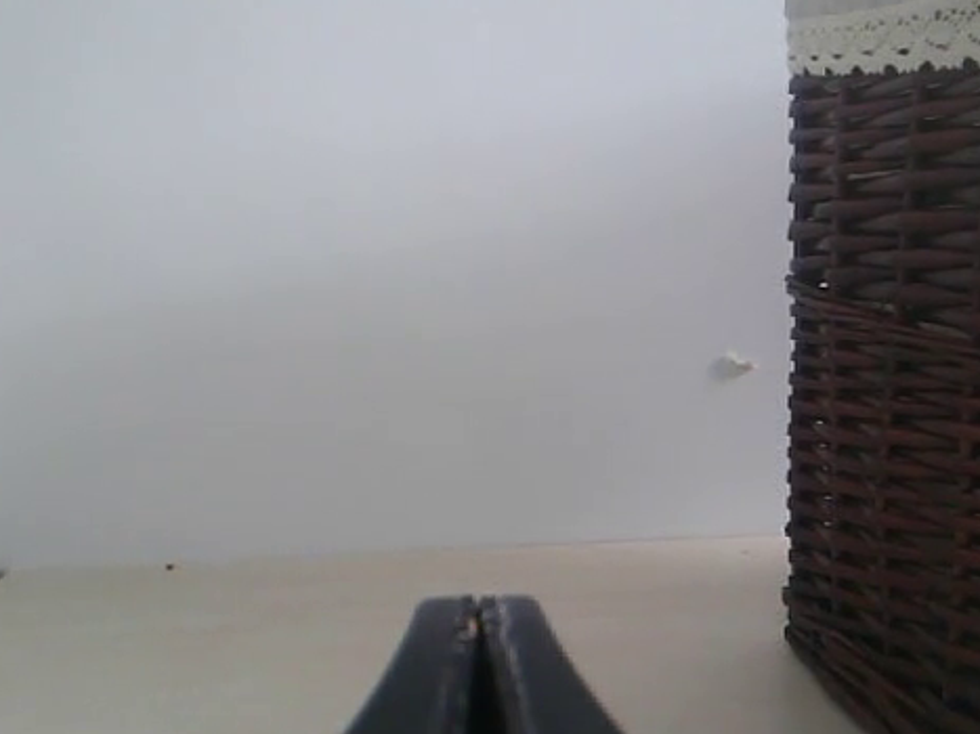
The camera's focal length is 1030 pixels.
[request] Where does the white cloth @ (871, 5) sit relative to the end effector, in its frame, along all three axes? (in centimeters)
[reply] 15.4 cm to the right, 7.3 cm up and 32.9 cm forward in the hand's frame.
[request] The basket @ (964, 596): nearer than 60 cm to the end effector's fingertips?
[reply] Yes.
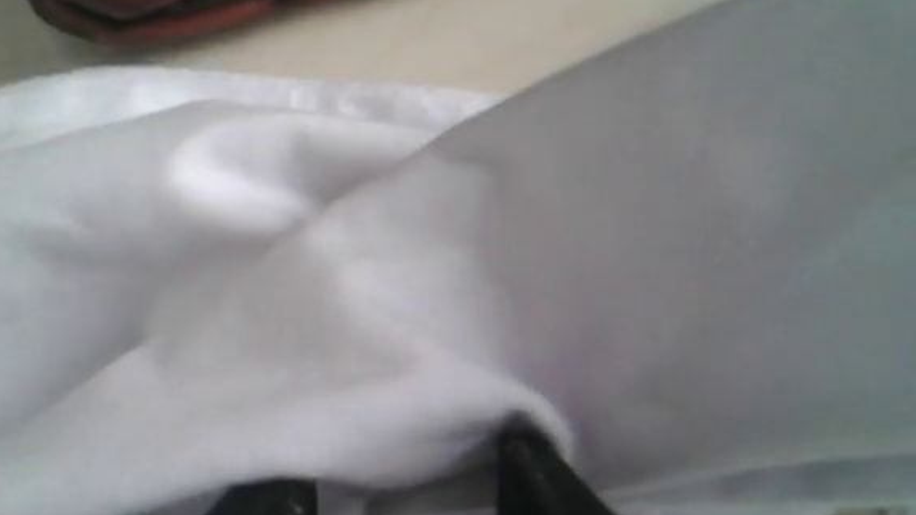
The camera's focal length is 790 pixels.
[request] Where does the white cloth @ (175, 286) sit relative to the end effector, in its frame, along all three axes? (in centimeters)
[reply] 4.5 cm to the left, 1.7 cm up and 4.3 cm forward in the hand's frame.
